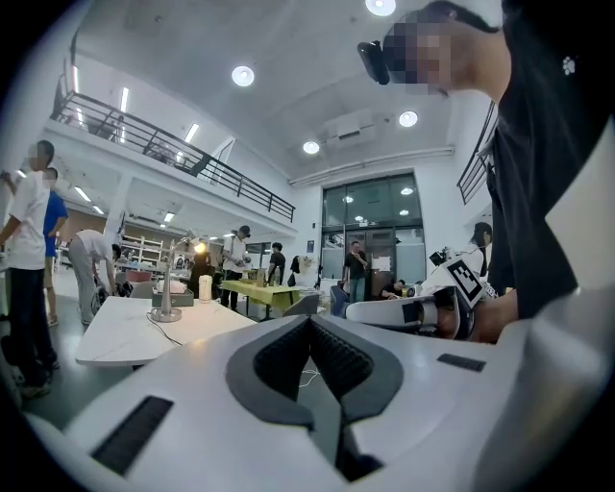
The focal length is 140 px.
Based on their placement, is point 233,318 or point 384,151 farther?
point 384,151

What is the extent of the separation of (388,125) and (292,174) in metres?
4.024

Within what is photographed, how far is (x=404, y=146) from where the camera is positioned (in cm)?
379.1

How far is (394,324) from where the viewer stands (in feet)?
0.395

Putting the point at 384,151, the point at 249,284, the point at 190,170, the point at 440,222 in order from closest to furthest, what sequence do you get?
the point at 249,284, the point at 190,170, the point at 440,222, the point at 384,151

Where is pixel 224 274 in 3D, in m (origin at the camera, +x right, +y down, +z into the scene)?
(-1.472, 0.512, 2.341)

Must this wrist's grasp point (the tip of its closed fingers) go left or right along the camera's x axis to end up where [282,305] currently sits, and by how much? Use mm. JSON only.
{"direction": "left", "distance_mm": 411}

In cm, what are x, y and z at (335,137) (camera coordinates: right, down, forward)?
(87.7, -339.2, 394.1)

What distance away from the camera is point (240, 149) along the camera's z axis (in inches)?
153.53

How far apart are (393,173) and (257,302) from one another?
18.274ft

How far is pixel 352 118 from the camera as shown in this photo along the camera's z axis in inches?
129.31

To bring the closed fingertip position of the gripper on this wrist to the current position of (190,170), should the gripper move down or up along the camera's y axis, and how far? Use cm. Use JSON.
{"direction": "up", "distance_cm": 181.5}

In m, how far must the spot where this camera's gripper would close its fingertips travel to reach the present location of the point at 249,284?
2.221

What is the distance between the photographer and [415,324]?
0.117 m

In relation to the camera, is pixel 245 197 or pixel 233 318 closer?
pixel 233 318

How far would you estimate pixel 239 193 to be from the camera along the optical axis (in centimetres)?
385.4

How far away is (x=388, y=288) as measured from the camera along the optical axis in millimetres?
3044

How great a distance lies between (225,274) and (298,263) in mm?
3092

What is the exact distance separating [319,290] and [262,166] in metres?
4.651

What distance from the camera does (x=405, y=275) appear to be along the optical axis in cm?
379.5

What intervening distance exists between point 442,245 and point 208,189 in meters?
6.163

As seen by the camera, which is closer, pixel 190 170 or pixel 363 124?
pixel 190 170

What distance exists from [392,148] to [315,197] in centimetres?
332.2

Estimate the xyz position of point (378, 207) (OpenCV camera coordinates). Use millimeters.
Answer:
(2380, -1303, 4586)

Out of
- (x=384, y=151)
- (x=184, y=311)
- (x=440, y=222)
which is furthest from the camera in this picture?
(x=384, y=151)

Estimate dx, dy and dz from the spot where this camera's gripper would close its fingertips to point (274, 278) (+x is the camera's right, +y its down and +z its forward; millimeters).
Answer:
(-523, 450, 2060)

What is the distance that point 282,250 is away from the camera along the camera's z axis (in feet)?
19.531
